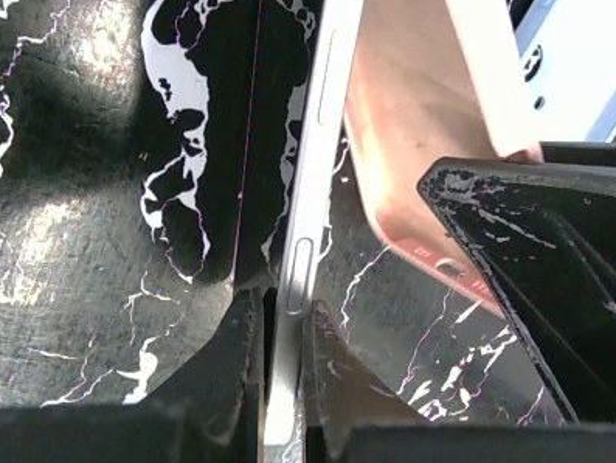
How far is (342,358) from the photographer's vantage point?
0.104 metres

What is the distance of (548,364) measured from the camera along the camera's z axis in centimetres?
14.8

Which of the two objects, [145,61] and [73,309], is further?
[73,309]

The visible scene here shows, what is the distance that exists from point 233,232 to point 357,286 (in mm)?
63

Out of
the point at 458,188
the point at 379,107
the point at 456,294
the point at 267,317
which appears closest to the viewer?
the point at 267,317

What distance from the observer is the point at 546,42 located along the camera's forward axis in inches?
9.16

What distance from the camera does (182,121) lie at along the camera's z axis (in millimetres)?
178

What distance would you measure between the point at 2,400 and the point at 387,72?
15.4 cm

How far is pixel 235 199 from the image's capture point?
197mm

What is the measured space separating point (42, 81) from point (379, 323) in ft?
0.530

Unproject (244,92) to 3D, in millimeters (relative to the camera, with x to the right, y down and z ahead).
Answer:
(-19, -42, 184)

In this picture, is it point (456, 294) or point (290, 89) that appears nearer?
point (290, 89)

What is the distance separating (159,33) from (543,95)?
0.157 m

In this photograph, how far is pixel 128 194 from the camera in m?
0.179

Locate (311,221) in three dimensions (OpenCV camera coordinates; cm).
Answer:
(0.1, -0.2, 12.4)

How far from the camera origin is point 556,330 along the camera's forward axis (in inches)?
5.88

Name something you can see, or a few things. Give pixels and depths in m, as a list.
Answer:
- silver phone (321, 117): 0.115 m

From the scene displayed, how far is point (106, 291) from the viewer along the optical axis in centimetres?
18.9
